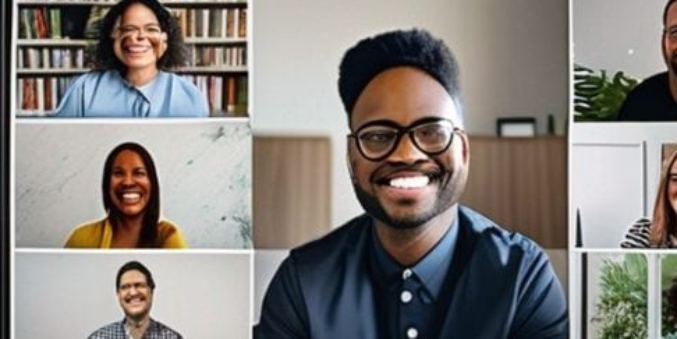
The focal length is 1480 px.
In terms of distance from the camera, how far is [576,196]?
0.77 meters

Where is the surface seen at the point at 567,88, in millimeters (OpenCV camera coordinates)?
(120, -42, 773)

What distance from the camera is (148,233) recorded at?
2.56 feet

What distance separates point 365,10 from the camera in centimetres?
80

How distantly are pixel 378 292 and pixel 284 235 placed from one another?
58mm

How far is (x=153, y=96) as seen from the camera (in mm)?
787

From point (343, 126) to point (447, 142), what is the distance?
0.06 m

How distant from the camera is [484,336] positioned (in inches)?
30.6

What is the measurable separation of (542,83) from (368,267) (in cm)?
13

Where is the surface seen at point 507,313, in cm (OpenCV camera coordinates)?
(9, 8, 78)

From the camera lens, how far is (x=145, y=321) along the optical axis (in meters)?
0.78

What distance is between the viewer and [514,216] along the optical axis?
0.77 meters

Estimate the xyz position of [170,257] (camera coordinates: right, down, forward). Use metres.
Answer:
(-0.09, 0.05, 0.78)

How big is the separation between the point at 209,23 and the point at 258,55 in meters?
0.03

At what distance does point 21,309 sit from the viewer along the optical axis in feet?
2.59

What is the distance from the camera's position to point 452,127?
0.78m

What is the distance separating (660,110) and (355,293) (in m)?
0.19
